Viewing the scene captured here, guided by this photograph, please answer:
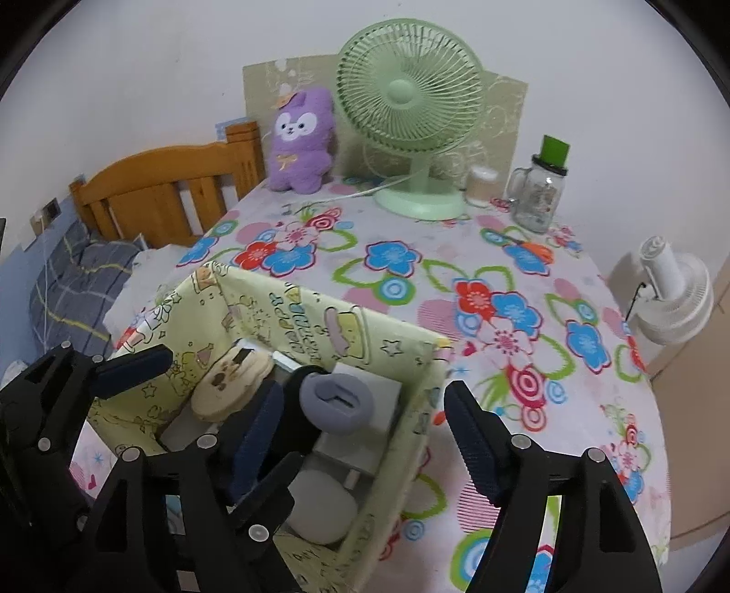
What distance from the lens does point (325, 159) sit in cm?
48.2

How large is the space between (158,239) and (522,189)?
1.038m

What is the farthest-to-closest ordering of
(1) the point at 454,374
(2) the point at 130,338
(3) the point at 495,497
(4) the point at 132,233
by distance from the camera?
1. (4) the point at 132,233
2. (1) the point at 454,374
3. (2) the point at 130,338
4. (3) the point at 495,497

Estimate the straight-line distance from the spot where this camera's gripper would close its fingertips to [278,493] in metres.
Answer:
0.062

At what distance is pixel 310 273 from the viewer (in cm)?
34.6

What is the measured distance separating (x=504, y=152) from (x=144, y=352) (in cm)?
66.1

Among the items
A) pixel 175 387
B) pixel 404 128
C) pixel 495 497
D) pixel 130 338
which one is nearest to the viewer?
pixel 495 497

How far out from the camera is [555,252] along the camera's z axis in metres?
0.409

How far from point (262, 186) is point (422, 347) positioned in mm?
555

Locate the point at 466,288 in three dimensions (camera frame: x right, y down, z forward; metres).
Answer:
(0.130, -0.030, 0.335)

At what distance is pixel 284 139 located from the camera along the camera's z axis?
44.9cm

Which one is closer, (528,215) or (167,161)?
(528,215)

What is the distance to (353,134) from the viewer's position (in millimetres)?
511

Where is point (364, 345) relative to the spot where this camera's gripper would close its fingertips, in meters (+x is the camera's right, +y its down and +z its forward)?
(0.000, -0.015, 0.054)

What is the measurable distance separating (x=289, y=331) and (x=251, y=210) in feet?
1.212

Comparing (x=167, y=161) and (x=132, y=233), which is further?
(x=132, y=233)

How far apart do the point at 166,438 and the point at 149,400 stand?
4.8 centimetres

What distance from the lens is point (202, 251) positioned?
383 millimetres

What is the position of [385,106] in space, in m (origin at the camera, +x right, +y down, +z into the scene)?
(0.031, -0.272, 0.298)

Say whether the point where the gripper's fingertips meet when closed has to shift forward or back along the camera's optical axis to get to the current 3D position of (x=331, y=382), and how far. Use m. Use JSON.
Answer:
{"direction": "forward", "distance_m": 0.035}

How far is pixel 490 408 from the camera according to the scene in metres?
0.227

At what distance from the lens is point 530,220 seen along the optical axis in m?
0.436

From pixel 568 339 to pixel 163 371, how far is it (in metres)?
0.400

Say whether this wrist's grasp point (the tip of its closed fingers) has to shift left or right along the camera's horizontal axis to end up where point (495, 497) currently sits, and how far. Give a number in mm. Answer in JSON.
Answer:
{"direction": "right", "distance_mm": 37}

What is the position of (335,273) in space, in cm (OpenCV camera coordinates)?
(-3.4, -4.8, 34.5)

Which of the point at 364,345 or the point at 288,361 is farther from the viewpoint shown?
the point at 288,361

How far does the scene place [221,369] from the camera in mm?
222
